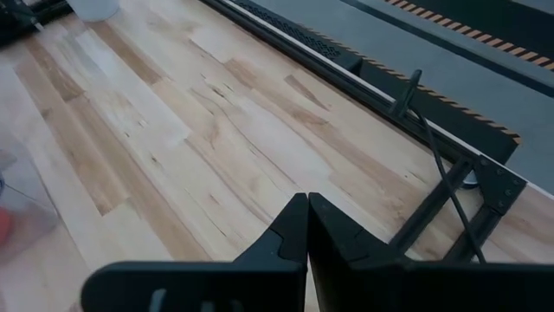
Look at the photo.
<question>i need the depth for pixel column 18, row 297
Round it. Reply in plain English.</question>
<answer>In camera coordinates, pixel column 18, row 297 has a depth of 35 cm.</answer>
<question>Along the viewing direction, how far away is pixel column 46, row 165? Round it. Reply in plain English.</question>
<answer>Pixel column 46, row 165 is at a depth of 45 cm.</answer>
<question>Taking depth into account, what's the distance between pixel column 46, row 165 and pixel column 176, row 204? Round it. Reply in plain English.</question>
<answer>The distance separating pixel column 46, row 165 and pixel column 176, row 204 is roughly 24 cm.</answer>
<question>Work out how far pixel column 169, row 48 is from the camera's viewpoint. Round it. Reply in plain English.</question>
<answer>The camera is separated from pixel column 169, row 48 by 58 cm.</answer>
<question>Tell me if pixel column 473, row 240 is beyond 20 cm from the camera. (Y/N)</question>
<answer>Y.</answer>
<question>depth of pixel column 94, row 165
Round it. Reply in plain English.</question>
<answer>Pixel column 94, row 165 is at a depth of 44 cm.</answer>
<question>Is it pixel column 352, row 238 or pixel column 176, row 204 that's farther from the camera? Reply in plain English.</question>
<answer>Of pixel column 352, row 238 and pixel column 176, row 204, the camera is farther from pixel column 176, row 204.</answer>
